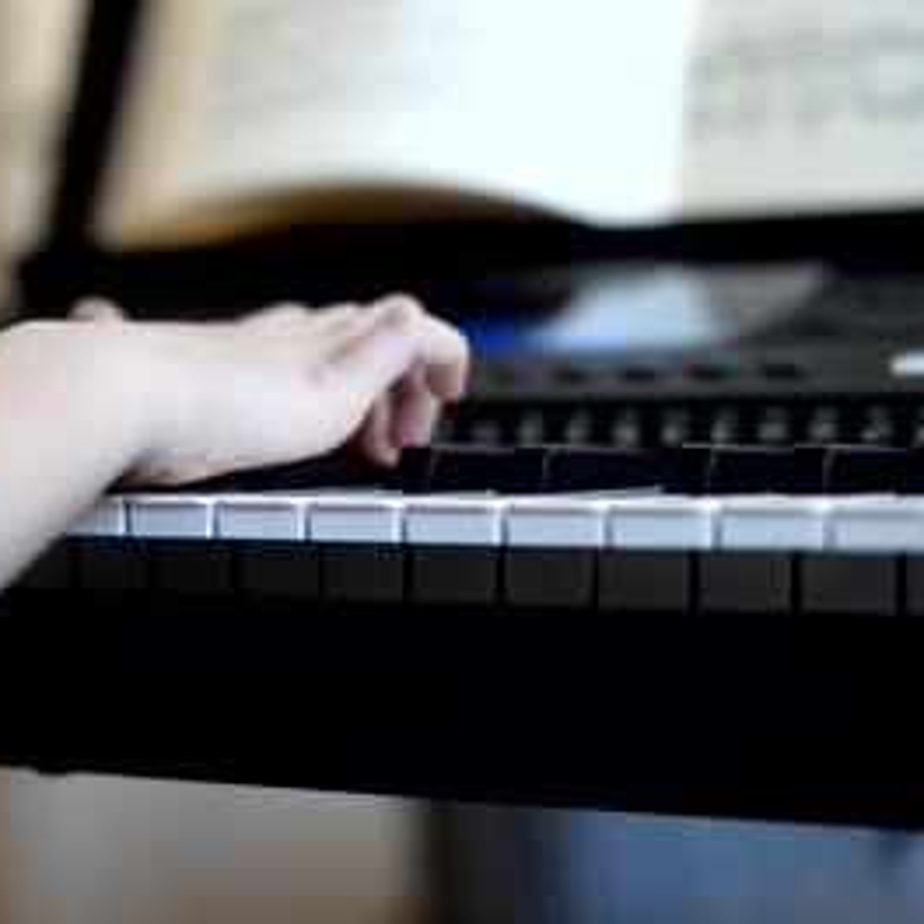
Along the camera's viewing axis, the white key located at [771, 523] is 66 cm out.
